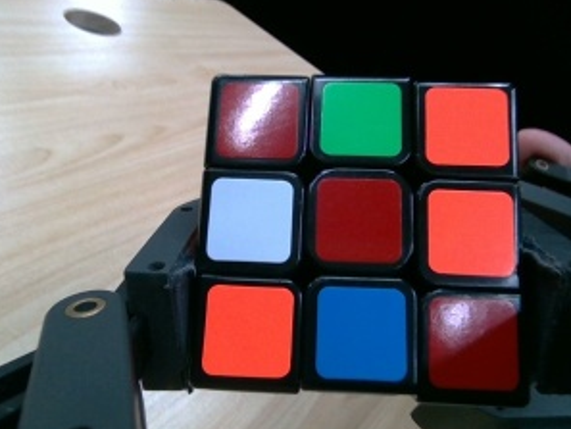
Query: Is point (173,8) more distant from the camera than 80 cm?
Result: No.
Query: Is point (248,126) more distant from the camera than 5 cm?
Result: Yes.
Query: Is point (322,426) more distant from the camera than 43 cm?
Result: No.
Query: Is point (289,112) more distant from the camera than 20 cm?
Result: No.
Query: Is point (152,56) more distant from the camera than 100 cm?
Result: No.
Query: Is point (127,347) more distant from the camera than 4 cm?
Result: Yes.
